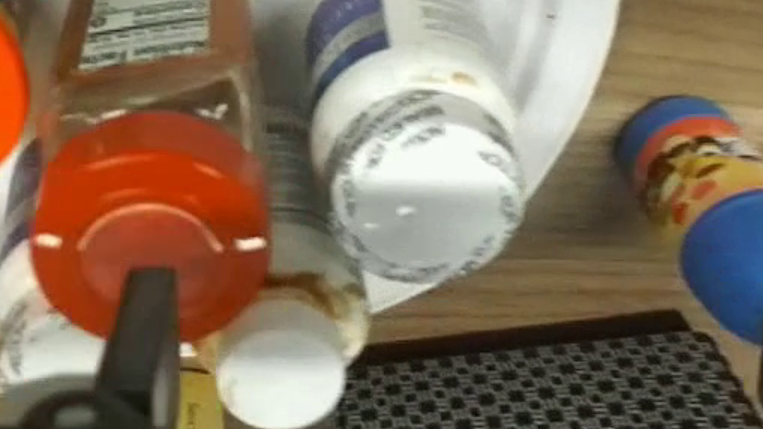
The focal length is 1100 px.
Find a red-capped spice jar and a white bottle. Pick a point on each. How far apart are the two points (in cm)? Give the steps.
Red-capped spice jar: pixel (153, 197), depth ≈ 19.3 cm
White bottle: pixel (414, 117), depth ≈ 21.6 cm
Offset across the image ≈ 5.1 cm
Depth offset = 21.6 - 19.3 = 2.3 cm
Straight-line distance = sqrt(offset across the image^2 + depth offset^2) = sqrt(5.1^2 + 2.3^2) = 5.6 cm
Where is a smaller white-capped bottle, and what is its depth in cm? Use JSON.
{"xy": [47, 350], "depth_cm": 22.6}
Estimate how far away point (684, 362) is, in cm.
32.5
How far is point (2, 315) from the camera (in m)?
0.233
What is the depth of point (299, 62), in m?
0.294
